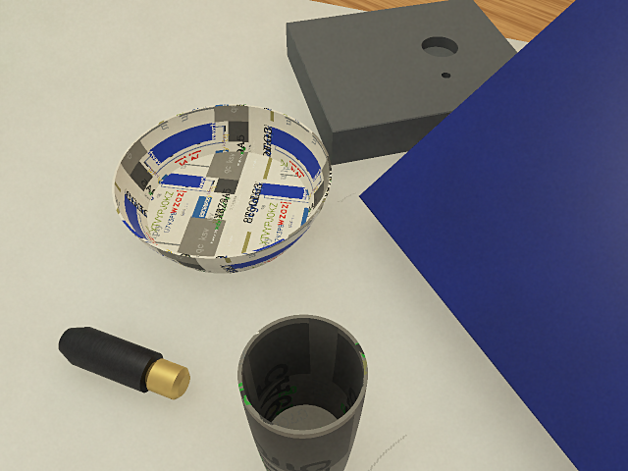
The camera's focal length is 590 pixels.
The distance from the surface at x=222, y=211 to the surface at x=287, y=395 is 11 cm.
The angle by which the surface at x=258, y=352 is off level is 89°.
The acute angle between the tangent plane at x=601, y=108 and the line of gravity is 56°.
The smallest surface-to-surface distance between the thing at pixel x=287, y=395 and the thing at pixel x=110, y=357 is 3 cm.
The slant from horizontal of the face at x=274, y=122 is 71°.
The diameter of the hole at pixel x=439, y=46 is 2 cm.
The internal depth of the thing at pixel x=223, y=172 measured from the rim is 2 cm.
